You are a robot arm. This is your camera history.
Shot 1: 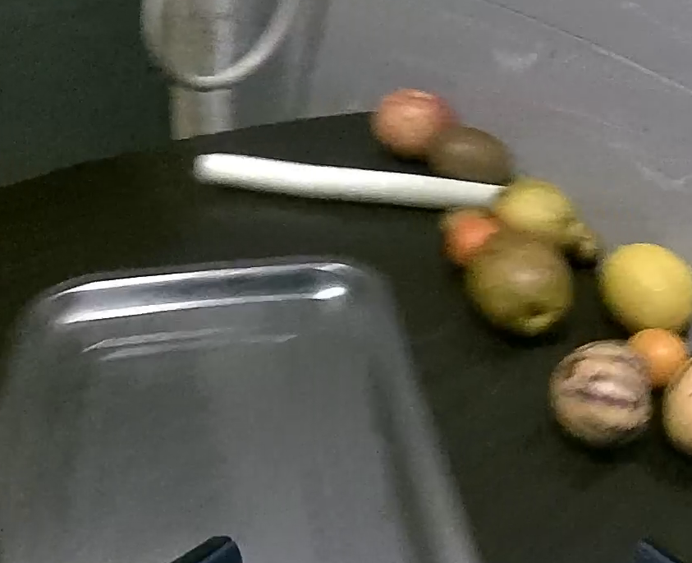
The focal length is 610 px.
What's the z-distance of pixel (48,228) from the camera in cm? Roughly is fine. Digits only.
40
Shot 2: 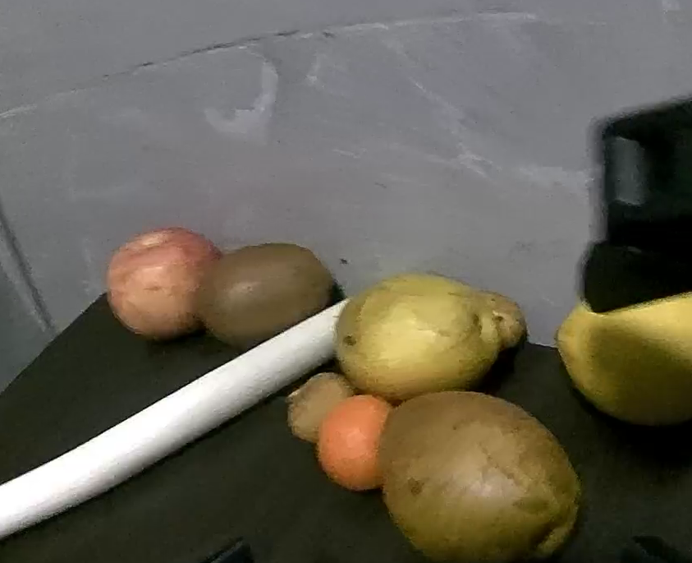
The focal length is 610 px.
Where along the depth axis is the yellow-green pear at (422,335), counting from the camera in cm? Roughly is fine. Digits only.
20
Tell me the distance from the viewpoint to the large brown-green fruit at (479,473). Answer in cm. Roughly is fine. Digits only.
15
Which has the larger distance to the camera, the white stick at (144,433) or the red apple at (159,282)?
red apple
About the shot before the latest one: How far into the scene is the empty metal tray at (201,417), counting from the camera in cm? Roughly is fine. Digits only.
27
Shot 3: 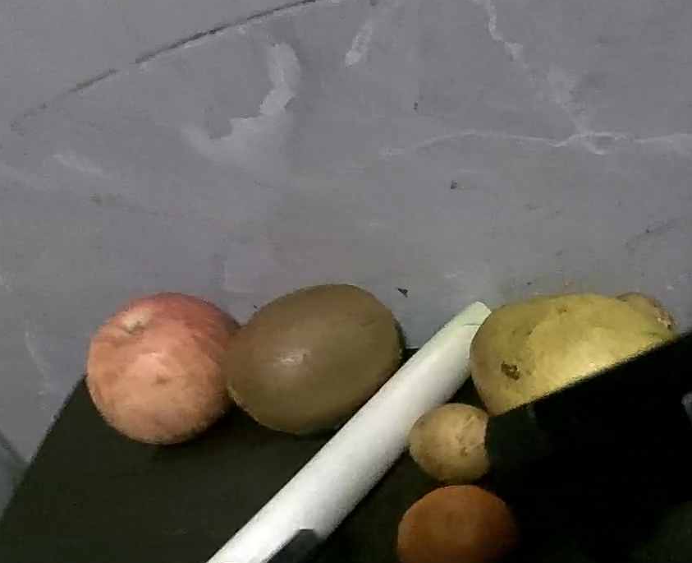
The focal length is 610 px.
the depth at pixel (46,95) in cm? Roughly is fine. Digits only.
22
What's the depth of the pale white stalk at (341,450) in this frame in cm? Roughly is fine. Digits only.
19
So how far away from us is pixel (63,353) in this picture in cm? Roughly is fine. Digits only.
34
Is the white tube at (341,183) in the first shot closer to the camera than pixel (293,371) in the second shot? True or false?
false
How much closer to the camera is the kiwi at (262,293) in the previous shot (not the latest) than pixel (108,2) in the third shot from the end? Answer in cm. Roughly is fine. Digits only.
67
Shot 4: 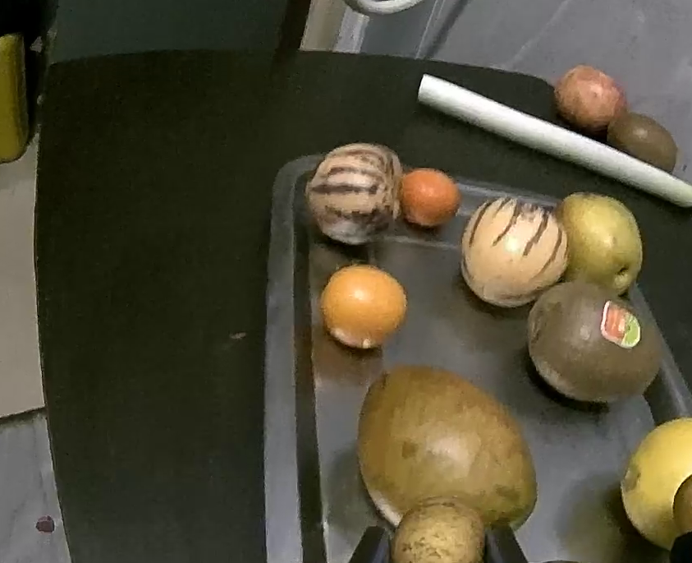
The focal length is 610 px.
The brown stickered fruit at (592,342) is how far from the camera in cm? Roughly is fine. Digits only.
25
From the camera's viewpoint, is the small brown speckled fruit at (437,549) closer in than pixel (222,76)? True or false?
true
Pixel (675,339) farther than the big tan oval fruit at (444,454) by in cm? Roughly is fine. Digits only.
15
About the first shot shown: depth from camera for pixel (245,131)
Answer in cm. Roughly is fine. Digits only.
53
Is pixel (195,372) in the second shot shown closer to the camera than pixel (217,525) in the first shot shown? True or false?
false
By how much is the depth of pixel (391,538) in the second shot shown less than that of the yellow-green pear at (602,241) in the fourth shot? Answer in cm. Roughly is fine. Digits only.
10
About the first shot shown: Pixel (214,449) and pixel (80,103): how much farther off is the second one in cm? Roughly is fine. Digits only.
77
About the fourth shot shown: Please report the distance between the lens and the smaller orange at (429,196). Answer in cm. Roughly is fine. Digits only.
33
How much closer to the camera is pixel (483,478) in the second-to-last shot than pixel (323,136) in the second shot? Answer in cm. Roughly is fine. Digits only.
8
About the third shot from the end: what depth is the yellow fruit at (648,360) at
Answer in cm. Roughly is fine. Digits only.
17
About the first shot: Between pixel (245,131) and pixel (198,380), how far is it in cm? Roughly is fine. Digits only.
30
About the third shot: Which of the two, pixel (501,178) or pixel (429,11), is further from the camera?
pixel (501,178)
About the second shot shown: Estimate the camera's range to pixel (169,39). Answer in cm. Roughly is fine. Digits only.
27
